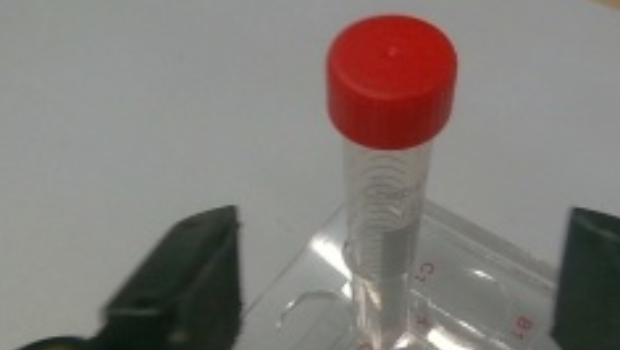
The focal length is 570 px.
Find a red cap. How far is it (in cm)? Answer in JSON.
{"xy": [392, 53], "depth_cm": 8.9}
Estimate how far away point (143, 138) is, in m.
0.262
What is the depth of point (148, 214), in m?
0.236
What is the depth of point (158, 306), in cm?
6.6
